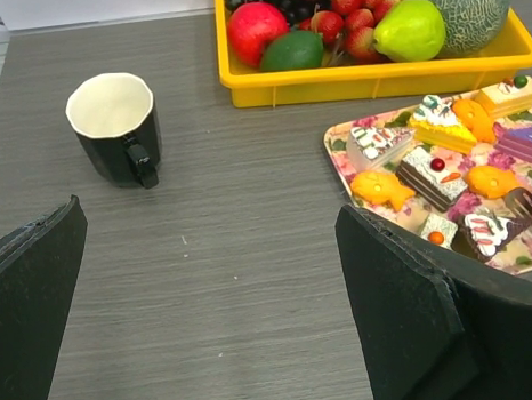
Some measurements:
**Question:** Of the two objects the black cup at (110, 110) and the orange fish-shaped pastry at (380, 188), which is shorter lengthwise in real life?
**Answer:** The orange fish-shaped pastry

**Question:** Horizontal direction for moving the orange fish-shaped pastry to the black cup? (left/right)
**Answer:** Left

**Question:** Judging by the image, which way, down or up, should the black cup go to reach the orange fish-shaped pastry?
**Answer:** Down

